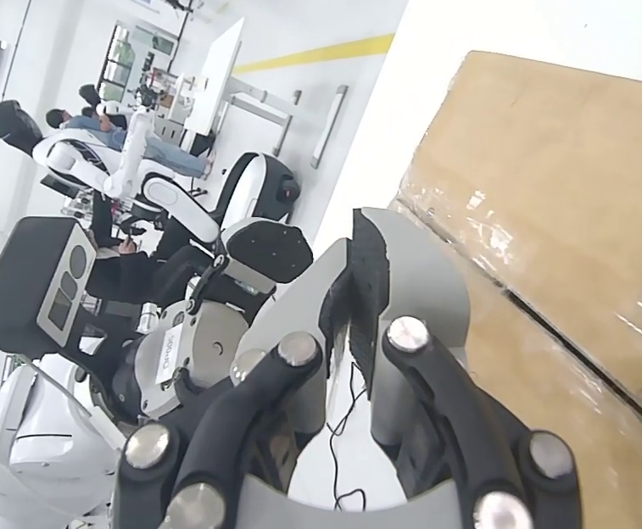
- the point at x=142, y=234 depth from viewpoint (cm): 262.9
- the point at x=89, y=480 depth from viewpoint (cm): 33.7
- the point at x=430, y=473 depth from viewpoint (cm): 7.6
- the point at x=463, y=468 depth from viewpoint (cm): 6.2
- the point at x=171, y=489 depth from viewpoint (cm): 6.8
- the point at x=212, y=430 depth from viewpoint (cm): 7.0
